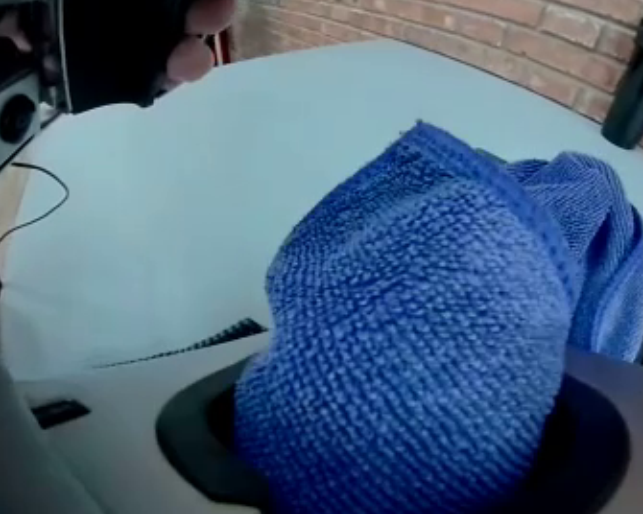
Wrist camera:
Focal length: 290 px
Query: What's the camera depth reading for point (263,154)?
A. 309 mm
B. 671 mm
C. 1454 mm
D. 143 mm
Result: A
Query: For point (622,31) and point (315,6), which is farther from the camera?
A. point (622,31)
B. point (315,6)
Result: B
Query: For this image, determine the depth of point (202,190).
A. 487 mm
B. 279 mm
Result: B
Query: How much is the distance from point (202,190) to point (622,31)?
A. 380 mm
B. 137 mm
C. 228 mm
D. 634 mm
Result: D
